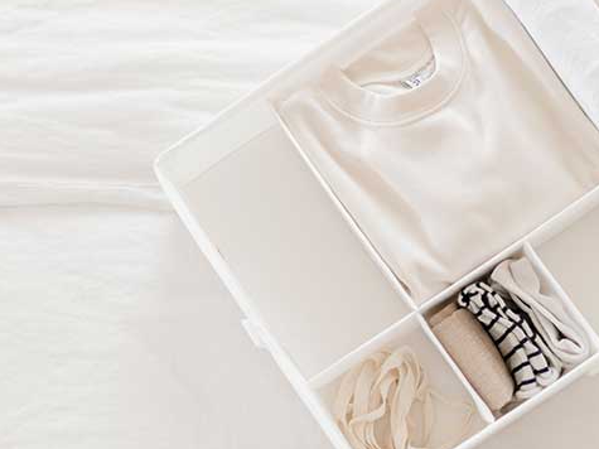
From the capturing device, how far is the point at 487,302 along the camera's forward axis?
2.87 ft

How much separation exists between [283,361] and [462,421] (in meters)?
0.17

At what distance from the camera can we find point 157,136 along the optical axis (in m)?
0.99

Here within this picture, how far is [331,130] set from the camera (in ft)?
2.99

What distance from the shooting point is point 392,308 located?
92 cm

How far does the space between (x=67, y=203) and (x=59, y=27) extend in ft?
0.54

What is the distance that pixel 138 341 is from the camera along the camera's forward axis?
38.4 inches

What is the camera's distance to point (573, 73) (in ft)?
2.87

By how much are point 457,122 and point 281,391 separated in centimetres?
29

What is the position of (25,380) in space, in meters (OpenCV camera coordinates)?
(-0.24, 0.14, 0.98)

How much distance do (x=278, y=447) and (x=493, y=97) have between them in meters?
0.36

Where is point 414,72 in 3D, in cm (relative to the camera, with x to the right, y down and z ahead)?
(10, -13, 92)

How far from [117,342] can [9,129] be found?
0.22 meters

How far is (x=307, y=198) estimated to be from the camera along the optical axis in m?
0.95

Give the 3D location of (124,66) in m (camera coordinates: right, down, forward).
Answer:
(-0.16, -0.14, 1.01)

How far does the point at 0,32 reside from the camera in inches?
40.5

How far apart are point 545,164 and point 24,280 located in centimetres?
48

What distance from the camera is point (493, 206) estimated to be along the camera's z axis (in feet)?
2.84
